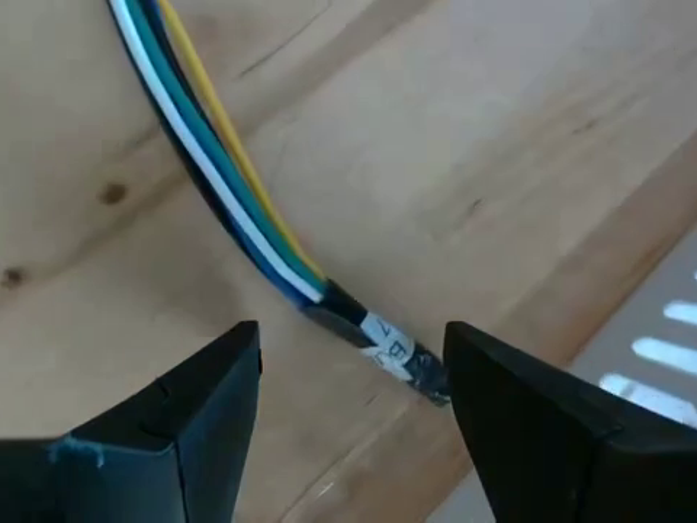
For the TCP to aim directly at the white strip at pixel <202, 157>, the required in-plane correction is 3.3 cm to the left and 4.2 cm up.
